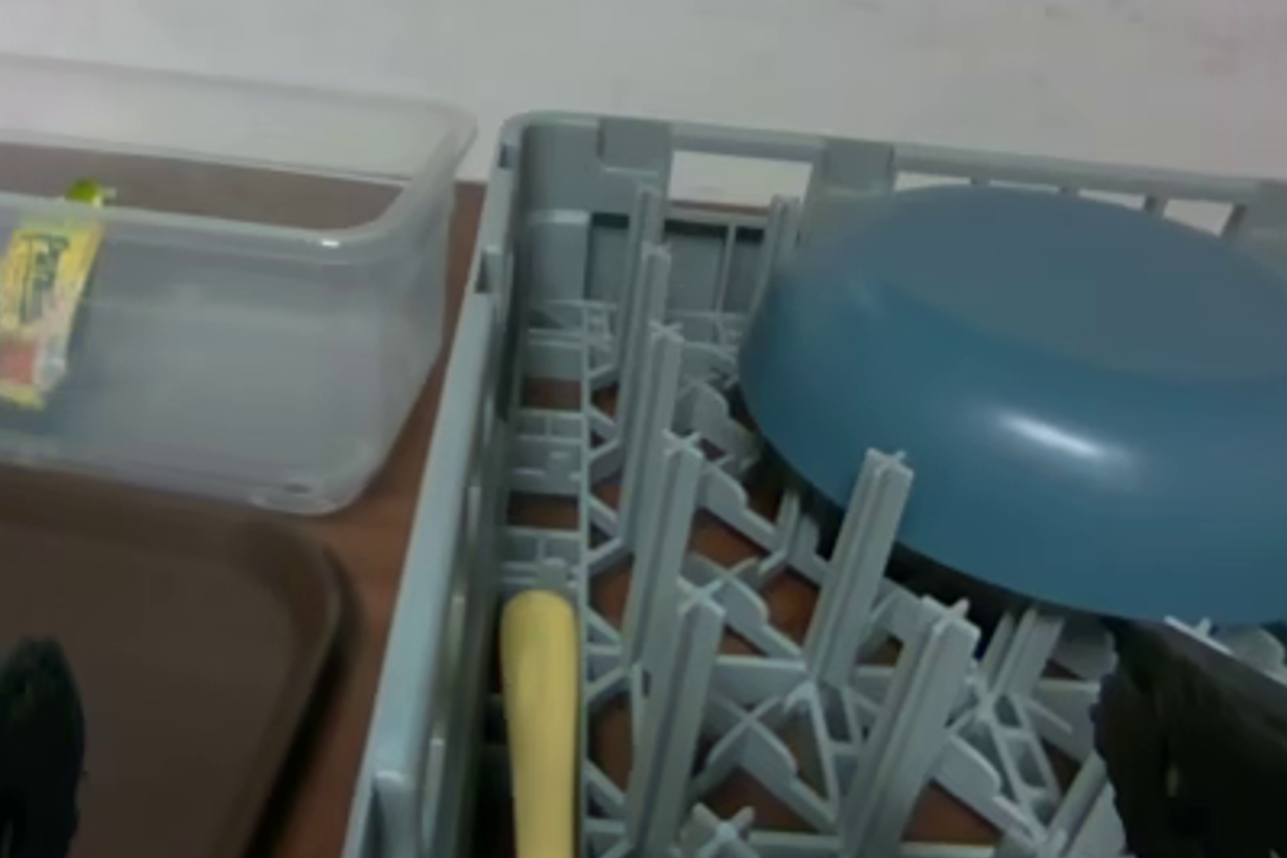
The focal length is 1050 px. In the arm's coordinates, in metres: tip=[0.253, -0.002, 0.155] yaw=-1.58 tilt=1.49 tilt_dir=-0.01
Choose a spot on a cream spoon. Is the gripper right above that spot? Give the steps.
Cream spoon: at (540, 714)
Where the gripper would land: below the picture
Error right in the picture ≈ 0.000 m
Error up in the picture ≈ 0.121 m
Picture right, in the arm's axes = (cos(yaw), sin(yaw)) = (cos(-1.58), sin(-1.58)) = (-0.009, -1.000)
Picture up, in the arm's axes = (-sin(yaw), cos(yaw)) = (1.000, -0.009)
Move = error right * picture right + error up * picture up = 0.000 * (-0.009, -1.000) + 0.121 * (1.000, -0.009) = (0.121, -0.001) m
Goal = tip + move = (0.253, -0.002) + (0.121, -0.001) = (0.374, -0.003) m
Length of the move = sqrt(0.121^2 + (-0.001)^2) = 0.121 m
Lined up (within 0.02 m)? 0.121 >= 0.02, so no
